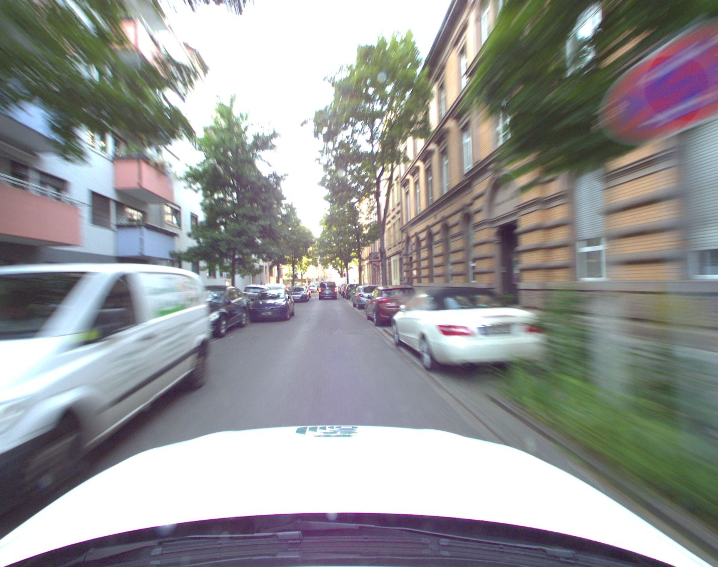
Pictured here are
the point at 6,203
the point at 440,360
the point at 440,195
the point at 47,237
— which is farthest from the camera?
the point at 440,195

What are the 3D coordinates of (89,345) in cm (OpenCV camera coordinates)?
(-229, 52, 300)

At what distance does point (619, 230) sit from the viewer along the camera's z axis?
352 inches

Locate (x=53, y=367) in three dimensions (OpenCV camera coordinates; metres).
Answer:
(-2.25, 0.61, 2.58)

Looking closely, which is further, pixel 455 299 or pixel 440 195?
pixel 440 195

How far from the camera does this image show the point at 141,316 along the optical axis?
13.1ft

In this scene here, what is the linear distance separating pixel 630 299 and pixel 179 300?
29.7ft

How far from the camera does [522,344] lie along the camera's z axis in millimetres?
6011

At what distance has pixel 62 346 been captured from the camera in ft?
8.83

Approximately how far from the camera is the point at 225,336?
11777 mm

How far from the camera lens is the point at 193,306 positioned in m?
5.60

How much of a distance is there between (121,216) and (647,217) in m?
17.0

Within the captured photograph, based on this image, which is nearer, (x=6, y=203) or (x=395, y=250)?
(x=6, y=203)

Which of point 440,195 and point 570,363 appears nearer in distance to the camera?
point 570,363

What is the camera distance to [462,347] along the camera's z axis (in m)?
5.94

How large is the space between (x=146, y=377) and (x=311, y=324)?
1073 centimetres

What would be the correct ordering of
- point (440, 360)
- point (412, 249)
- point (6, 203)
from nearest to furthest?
1. point (440, 360)
2. point (6, 203)
3. point (412, 249)

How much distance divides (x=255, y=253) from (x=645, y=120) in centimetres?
1574

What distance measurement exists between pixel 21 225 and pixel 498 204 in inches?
583

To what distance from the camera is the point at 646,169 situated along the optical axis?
27.2 ft

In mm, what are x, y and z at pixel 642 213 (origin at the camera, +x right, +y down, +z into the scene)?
(5748, -1426, 8414)

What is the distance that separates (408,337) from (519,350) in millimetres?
2628

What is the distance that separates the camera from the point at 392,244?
126 ft
